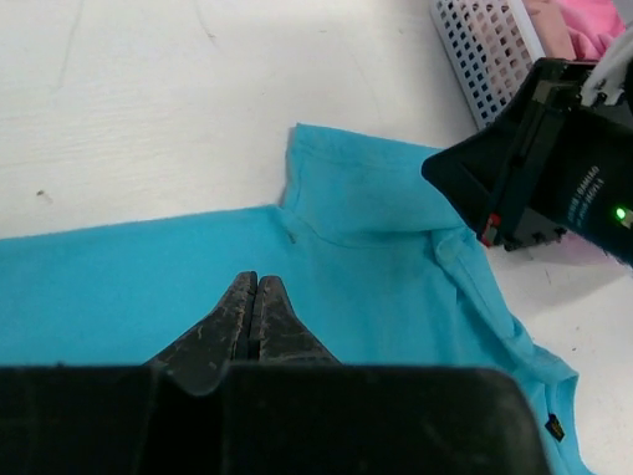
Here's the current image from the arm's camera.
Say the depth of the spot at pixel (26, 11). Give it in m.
0.304
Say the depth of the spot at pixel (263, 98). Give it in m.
0.374
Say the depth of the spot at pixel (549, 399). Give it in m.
0.426
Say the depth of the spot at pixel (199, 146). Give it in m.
0.339
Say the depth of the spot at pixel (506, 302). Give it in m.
0.441
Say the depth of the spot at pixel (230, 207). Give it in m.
0.339
